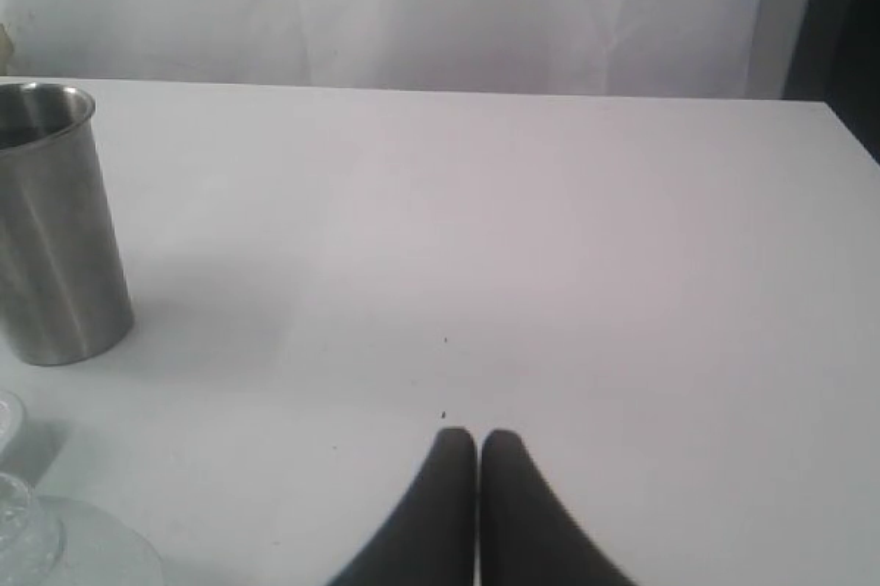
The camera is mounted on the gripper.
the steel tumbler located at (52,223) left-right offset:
Left by 7.3 inches
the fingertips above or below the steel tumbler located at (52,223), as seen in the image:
Below
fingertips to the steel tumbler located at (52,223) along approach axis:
8.8 inches
